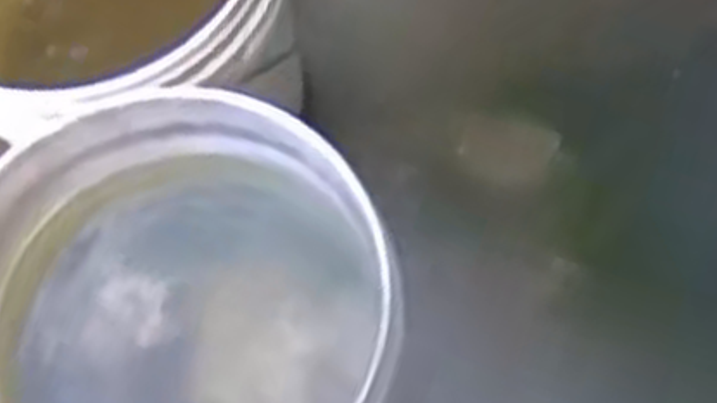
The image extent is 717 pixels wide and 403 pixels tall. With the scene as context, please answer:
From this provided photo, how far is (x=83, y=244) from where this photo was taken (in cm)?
106.3

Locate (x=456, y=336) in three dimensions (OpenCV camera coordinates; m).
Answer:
(0.092, 0.125, 1.252)

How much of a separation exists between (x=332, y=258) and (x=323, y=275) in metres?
0.02

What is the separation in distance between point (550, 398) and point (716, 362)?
0.15 metres

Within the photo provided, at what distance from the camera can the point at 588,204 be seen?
4.190 ft

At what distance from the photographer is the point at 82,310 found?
1.08m

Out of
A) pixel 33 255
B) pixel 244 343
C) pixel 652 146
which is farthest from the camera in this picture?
pixel 652 146

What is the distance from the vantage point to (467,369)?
1.24 meters

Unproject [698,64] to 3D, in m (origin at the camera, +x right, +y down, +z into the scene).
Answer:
(0.326, -0.131, 1.291)

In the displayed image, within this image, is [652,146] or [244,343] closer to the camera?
[244,343]

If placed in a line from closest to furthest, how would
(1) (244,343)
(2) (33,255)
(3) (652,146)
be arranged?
(2) (33,255), (1) (244,343), (3) (652,146)

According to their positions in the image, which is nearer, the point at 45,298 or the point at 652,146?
the point at 45,298

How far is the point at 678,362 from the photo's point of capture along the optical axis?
3.989 ft

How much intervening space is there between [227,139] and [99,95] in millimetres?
93

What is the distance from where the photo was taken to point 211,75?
96.3cm

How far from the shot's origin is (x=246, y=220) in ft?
3.71

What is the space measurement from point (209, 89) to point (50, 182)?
130 mm

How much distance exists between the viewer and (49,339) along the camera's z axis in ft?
3.50

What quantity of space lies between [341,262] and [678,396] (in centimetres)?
32.6

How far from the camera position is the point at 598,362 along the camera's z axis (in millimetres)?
1233

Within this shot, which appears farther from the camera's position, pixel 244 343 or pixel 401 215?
pixel 401 215

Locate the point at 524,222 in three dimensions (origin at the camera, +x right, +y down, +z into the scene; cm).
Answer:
(15.7, 2.0, 127.8)

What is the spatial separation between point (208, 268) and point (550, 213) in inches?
13.67
